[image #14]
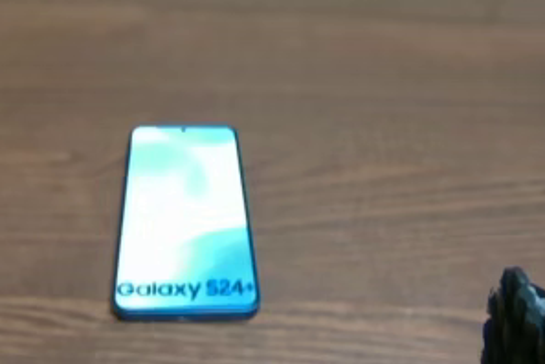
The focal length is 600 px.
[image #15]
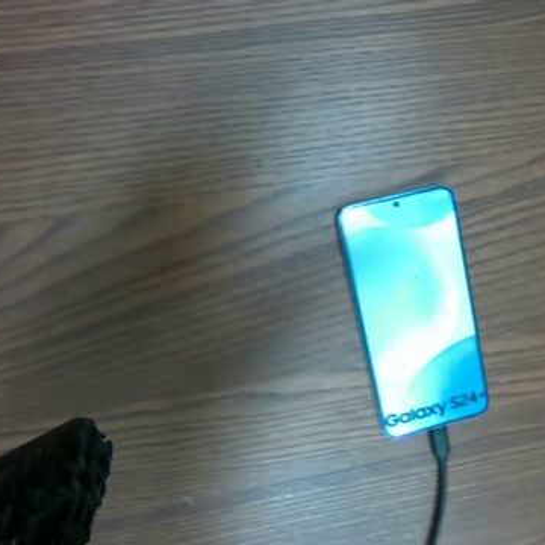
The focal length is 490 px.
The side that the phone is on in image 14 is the left.
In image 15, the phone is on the right.
